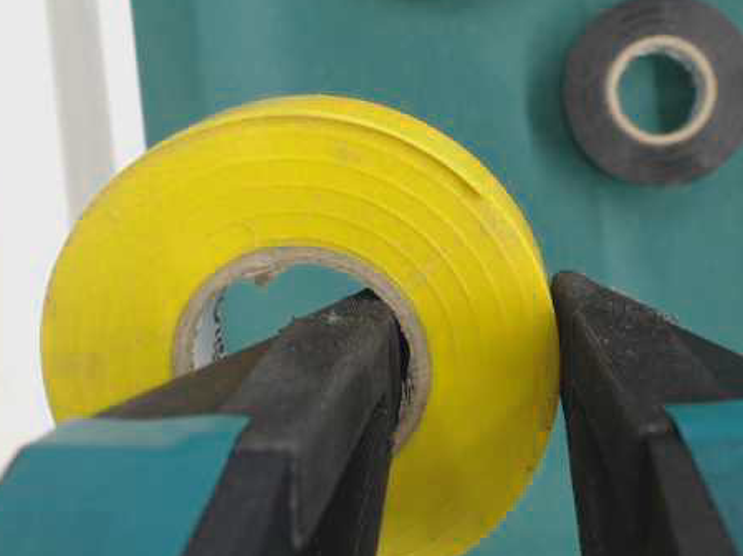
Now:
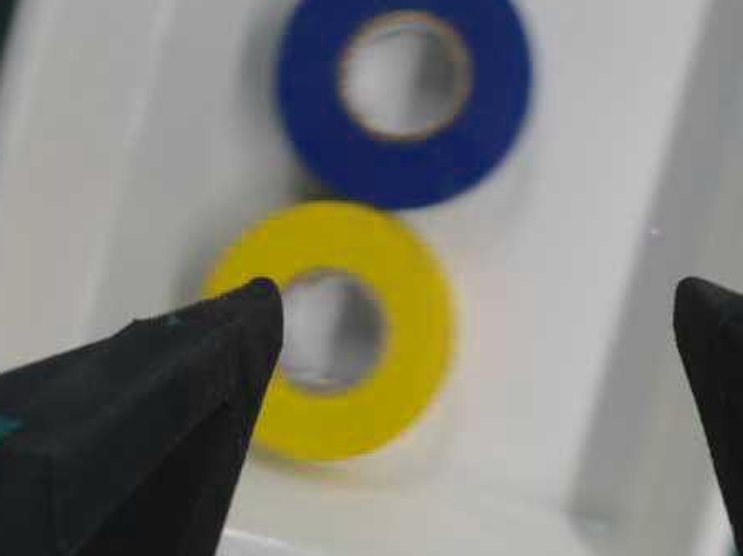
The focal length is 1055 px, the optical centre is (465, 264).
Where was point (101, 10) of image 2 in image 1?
out of view
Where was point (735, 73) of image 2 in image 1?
out of view
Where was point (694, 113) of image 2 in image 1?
[67, 37]
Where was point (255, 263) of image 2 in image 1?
out of view
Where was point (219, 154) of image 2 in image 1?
out of view
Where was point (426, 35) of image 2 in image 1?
out of view
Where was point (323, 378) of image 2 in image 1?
out of view
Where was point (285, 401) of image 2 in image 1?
out of view
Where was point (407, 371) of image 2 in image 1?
out of view
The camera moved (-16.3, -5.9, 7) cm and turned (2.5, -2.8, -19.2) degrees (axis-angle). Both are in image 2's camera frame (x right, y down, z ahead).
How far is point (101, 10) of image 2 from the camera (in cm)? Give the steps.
Same point in image 1: out of view, so can't triangulate
Depth by eye ≈ 31.1 cm
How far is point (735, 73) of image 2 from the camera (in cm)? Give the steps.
Same point in image 1: out of view, so can't triangulate
Depth by eye ≈ 31.8 cm
